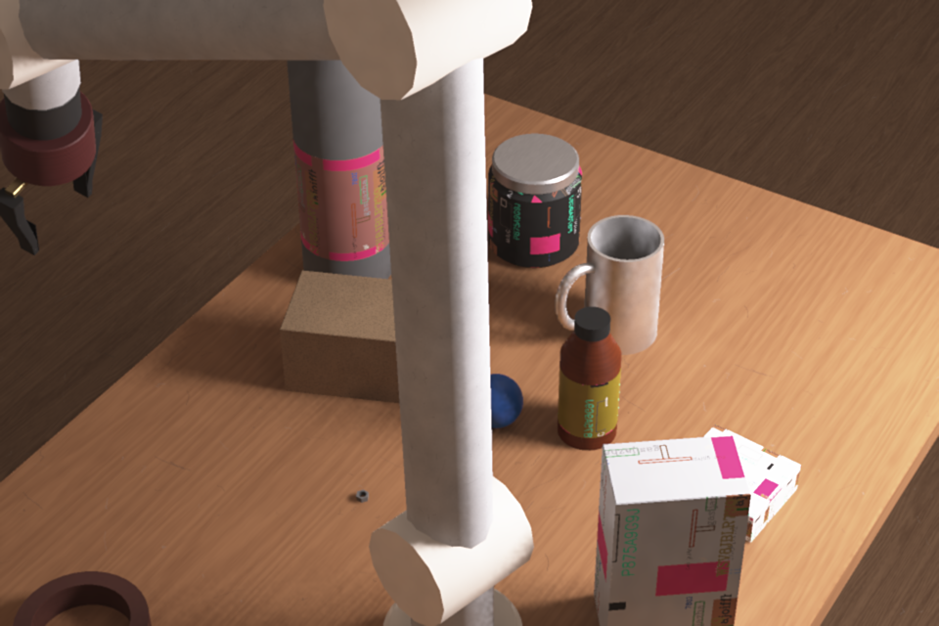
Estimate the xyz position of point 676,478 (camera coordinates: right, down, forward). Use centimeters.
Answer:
(14.9, 11.9, 132.7)

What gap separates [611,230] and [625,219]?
0.016m

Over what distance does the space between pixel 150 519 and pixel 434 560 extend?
344 millimetres

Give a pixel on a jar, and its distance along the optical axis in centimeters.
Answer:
(534, 201), 172.1 centimeters

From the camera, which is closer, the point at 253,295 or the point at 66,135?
the point at 66,135

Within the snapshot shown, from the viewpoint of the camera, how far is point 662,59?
339.2 cm

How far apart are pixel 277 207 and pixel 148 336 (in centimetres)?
36.8

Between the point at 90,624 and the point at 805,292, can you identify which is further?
the point at 805,292

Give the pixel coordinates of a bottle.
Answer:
(589,382)

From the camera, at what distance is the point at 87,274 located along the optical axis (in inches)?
114.78

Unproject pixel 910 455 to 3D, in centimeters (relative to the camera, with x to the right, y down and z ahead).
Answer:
(37.8, 12.2, 158.0)

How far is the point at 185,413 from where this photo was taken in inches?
63.98

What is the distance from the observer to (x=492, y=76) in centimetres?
334.9

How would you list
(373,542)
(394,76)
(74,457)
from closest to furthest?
1. (394,76)
2. (373,542)
3. (74,457)

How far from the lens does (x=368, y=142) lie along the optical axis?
5.412 feet

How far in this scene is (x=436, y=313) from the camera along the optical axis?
1158mm

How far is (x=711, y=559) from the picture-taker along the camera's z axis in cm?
135.6

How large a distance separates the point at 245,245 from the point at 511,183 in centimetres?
131.2

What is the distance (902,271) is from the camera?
5.817 feet
